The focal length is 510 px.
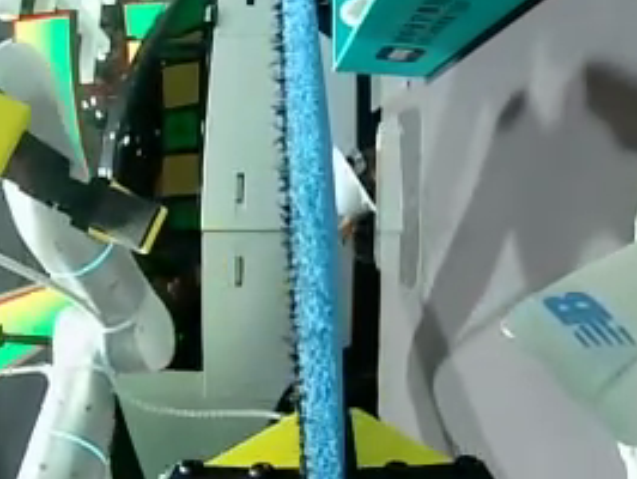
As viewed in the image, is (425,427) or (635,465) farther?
(425,427)

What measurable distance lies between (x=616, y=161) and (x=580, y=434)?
0.210 metres

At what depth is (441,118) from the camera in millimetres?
657

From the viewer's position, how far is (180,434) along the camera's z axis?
8.818 feet

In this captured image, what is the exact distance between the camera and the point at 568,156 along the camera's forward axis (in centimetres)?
36.7

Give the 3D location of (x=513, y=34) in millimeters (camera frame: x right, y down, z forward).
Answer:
(190, -200, 443)

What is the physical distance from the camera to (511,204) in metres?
0.469

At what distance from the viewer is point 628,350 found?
11.5cm

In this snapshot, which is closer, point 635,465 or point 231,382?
point 635,465

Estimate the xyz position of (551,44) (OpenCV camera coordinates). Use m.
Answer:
(0.198, -0.166, 0.377)

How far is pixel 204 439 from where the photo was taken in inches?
106.27

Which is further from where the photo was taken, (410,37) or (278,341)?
(278,341)

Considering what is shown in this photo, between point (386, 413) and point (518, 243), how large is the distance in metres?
0.592

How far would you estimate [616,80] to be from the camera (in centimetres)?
29.9

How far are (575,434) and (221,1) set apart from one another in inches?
108.10

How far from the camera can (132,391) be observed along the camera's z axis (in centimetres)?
264.6

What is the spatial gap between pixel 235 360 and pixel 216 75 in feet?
5.005
